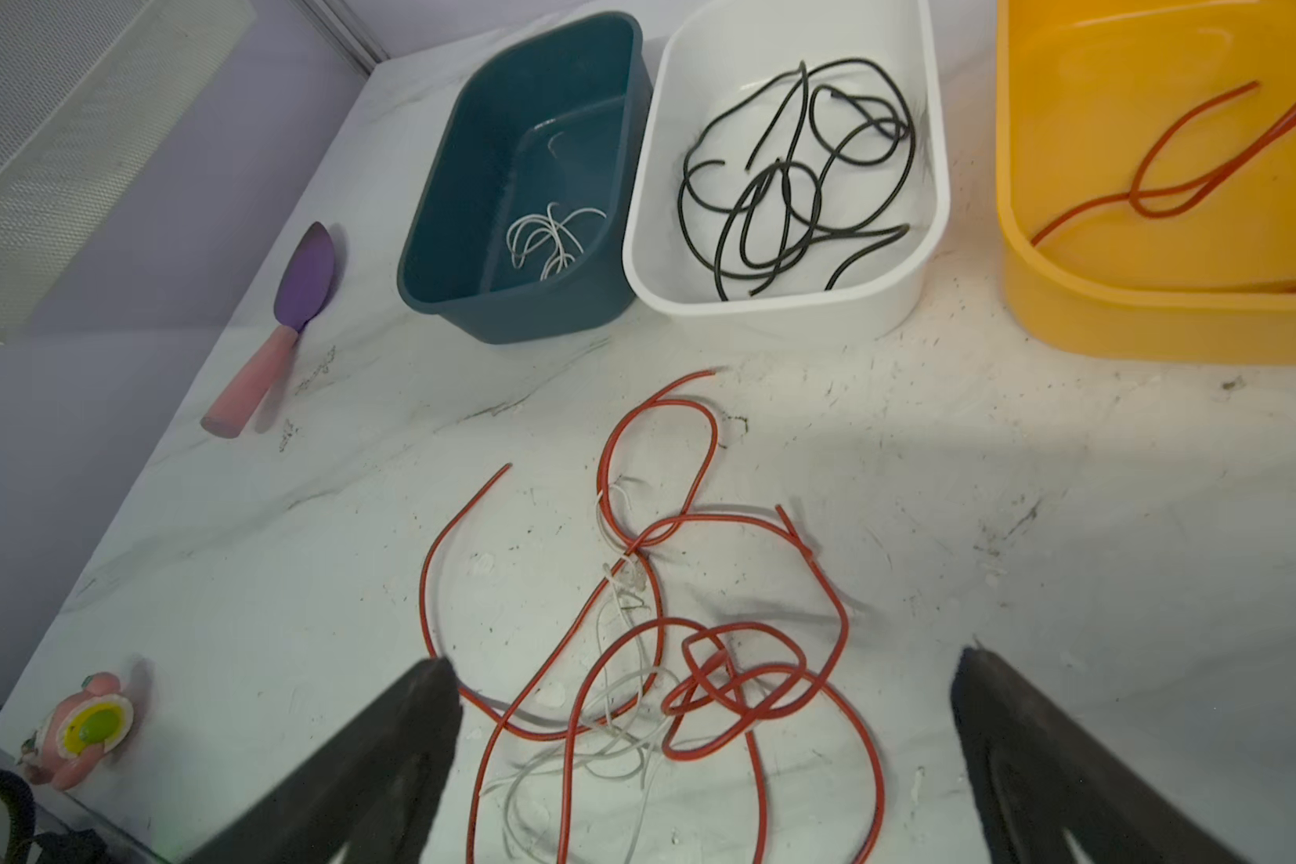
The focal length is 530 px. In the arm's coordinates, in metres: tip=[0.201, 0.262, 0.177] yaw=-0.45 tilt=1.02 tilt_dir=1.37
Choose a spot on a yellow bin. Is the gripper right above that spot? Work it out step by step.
Yellow bin: at (1177, 332)
Where the gripper would land: (837, 684)
Gap right in the image ≈ 0.150 m
Gap up in the image ≈ 0.109 m
Image right, in the arm's axes = (cos(yaw), sin(yaw)) = (cos(-0.45), sin(-0.45)) = (0.900, -0.435)
Image up, in the arm's axes = (-sin(yaw), cos(yaw)) = (0.435, 0.900)
Move = gap right · image right + gap up · image up = 0.150 · (0.900, -0.435) + 0.109 · (0.435, 0.900) = (0.182, 0.033) m
New position = tip + move = (0.201, 0.262) + (0.182, 0.033) = (0.383, 0.295) m
Length of the move = √(0.182² + 0.033²) = 0.185 m
Lined up (within 0.02 m)? 0.185 ≥ 0.02, so no
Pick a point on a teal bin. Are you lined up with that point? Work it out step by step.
Teal bin: at (518, 314)
Where the gripper would land: (837, 684)
Gap right in the image ≈ -0.161 m
Gap up in the image ≈ 0.188 m
Image right, in the arm's axes = (cos(yaw), sin(yaw)) = (cos(-0.45), sin(-0.45)) = (0.900, -0.435)
Image up, in the arm's axes = (-sin(yaw), cos(yaw)) = (0.435, 0.900)
Move = gap right · image right + gap up · image up = -0.161 · (0.900, -0.435) + 0.188 · (0.435, 0.900) = (-0.063, 0.239) m
New position = tip + move = (0.201, 0.262) + (-0.063, 0.239) = (0.138, 0.501) m
Length of the move = √((-0.063)² + 0.239²) = 0.247 m
Lined up (within 0.02 m)? 0.247 ≥ 0.02, so no
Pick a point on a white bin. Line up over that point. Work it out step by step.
White bin: at (770, 306)
Where the gripper would land: (837, 684)
Gap right in the image ≈ -0.002 m
Gap up in the image ≈ 0.141 m
Image right, in the arm's axes = (cos(yaw), sin(yaw)) = (cos(-0.45), sin(-0.45)) = (0.900, -0.435)
Image up, in the arm's axes = (-sin(yaw), cos(yaw)) = (0.435, 0.900)
Move = gap right · image right + gap up · image up = -0.002 · (0.900, -0.435) + 0.141 · (0.435, 0.900) = (0.060, 0.128) m
New position = tip + move = (0.201, 0.262) + (0.060, 0.128) = (0.261, 0.390) m
Length of the move = √(0.060² + 0.128²) = 0.141 m
Lined up already (within 0.02 m)? 0.141 ≥ 0.02, so no
